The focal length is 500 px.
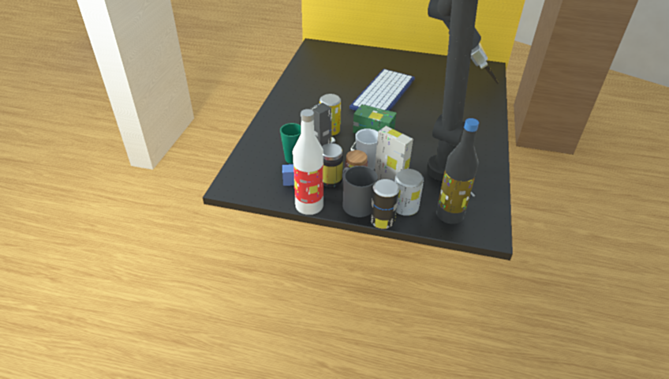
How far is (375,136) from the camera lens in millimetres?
1471

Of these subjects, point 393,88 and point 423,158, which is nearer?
point 423,158

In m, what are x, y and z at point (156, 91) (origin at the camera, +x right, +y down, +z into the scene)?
(-0.932, -0.515, 2.627)

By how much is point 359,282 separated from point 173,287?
80.0 cm

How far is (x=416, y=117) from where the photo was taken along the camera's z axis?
1.725 metres

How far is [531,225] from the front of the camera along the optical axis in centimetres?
246.1

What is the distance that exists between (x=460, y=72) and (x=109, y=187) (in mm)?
2055

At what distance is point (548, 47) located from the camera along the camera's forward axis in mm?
2529

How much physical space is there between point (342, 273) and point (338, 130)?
0.811 meters

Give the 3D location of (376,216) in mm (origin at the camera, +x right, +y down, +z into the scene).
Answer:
(110, 71, 1302)

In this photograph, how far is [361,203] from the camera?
1324 mm

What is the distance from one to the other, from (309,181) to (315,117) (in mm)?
191

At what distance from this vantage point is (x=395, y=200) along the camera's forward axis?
1269mm

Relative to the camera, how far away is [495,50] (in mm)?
2011

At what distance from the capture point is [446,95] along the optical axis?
1.294 meters

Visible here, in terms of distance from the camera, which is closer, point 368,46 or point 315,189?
point 315,189

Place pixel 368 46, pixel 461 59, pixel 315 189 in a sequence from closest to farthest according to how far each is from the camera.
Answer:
pixel 461 59 → pixel 315 189 → pixel 368 46

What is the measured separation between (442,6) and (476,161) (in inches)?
16.66

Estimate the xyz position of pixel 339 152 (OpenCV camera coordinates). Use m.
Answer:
(0.014, -0.101, 1.382)

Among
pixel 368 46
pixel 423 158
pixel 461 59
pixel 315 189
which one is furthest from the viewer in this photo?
pixel 368 46

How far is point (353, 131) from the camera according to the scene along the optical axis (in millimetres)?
1646

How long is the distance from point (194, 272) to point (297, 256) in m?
0.460
